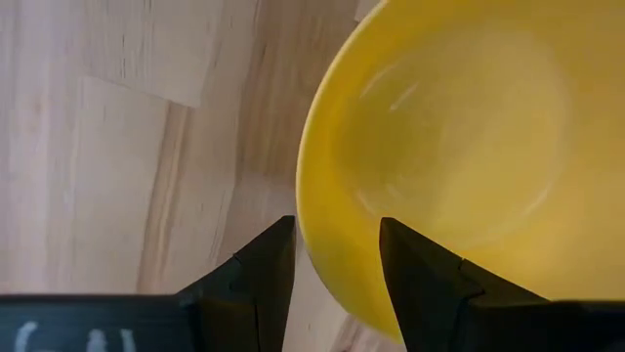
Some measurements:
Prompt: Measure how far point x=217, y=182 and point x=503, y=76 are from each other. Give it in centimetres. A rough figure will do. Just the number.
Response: 12

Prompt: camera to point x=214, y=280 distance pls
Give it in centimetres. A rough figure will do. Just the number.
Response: 6

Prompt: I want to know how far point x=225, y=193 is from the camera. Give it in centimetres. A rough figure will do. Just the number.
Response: 14

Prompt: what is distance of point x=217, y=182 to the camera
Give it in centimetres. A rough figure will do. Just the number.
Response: 13

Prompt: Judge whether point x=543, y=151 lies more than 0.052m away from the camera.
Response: yes

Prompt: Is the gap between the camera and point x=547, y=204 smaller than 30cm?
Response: yes

